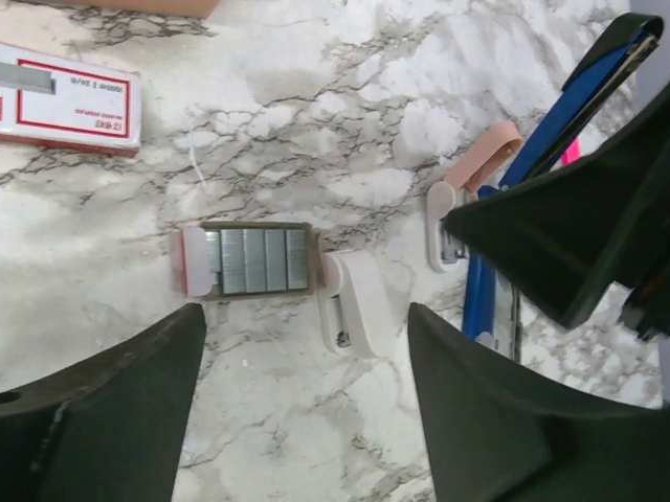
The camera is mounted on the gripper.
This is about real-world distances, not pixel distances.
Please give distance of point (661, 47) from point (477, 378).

0.680 m.

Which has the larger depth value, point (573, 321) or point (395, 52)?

Point (395, 52).

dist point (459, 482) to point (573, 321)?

0.100 m.

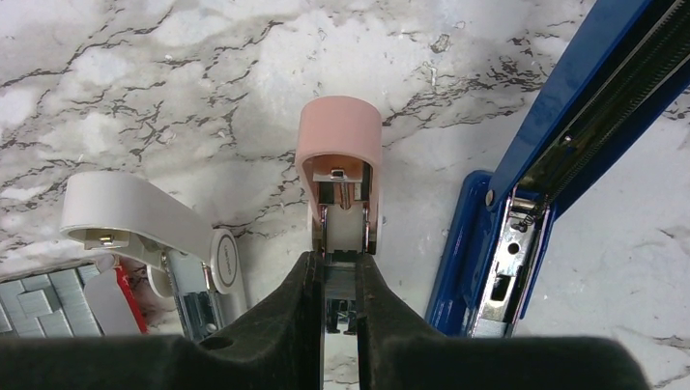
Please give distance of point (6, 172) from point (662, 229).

0.276 m.

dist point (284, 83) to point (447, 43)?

0.064 m.

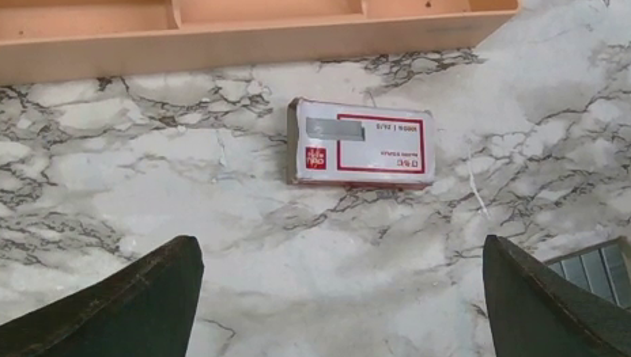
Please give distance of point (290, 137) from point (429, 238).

0.085 m.

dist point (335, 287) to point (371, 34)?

0.119 m.

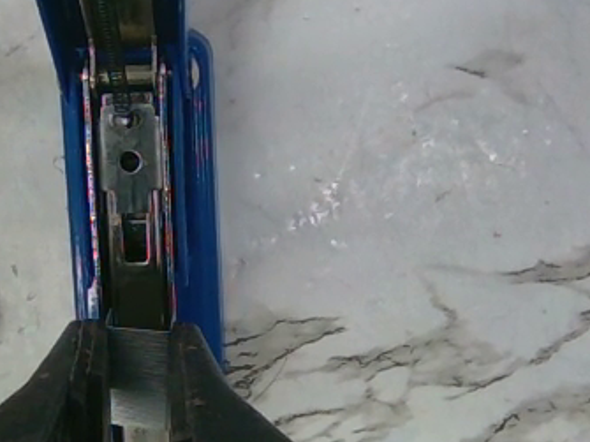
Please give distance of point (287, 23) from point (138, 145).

0.046 m.

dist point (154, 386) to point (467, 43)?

0.097 m.

